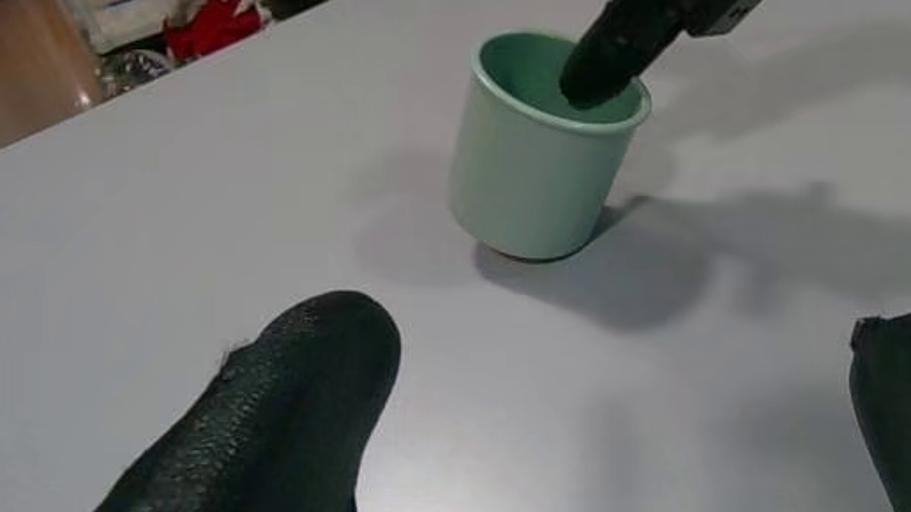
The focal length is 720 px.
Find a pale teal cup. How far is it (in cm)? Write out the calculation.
Position in the image: (537, 161)
Endpoints: (464, 112), (612, 183)
Size in the image = √((612 − 464)² + (183 − 112)²) = 164 px
Physical size ≈ 7.2 cm
Depth = focal length × physical size ÷ size in the image = 720 × 7.2 ÷ 164 = 31.6 cm
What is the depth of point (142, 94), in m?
0.517
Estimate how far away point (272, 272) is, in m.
0.358
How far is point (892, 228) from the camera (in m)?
0.343
